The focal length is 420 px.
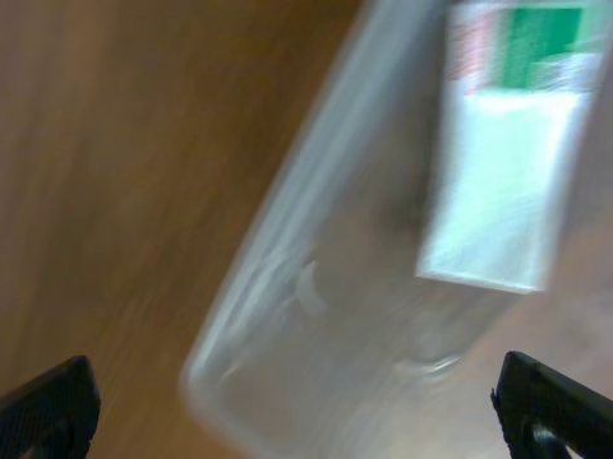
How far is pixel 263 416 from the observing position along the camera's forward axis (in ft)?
0.97

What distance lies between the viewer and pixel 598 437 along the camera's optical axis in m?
0.07

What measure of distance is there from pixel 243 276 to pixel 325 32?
0.498ft

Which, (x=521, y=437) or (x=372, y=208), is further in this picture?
(x=372, y=208)

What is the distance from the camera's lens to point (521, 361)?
0.09m

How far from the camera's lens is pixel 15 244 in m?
0.32

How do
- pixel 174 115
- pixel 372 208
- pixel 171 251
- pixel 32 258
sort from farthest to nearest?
pixel 32 258, pixel 171 251, pixel 174 115, pixel 372 208

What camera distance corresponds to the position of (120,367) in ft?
1.06

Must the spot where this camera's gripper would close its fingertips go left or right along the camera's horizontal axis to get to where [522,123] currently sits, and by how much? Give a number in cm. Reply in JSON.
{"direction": "right", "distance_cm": 9.0}

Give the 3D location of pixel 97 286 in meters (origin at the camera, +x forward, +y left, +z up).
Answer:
(0.308, 0.157, -0.043)

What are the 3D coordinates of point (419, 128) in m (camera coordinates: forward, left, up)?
(0.214, -0.058, 0.052)

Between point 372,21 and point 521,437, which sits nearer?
point 521,437

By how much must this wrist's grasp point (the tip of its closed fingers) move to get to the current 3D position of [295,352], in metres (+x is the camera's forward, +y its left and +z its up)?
(0.177, 0.005, -0.047)

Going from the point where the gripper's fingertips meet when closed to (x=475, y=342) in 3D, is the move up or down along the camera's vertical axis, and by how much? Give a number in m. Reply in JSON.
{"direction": "down", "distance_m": 0.030}

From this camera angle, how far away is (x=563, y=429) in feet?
0.24

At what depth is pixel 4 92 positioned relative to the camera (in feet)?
0.94

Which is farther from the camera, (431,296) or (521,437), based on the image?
(431,296)

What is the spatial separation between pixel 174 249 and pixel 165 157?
6.2cm

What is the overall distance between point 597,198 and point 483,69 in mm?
90

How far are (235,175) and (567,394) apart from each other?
0.686ft

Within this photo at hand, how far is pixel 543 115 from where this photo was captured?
0.544ft

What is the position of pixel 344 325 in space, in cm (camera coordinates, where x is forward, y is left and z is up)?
(25.6, -2.3, -6.0)

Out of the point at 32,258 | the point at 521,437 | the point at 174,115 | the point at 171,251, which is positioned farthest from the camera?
the point at 32,258

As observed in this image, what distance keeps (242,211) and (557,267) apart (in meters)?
0.18

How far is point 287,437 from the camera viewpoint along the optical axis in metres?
0.29

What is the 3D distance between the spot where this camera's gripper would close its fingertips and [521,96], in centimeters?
14.4

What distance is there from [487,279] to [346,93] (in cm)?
11.7
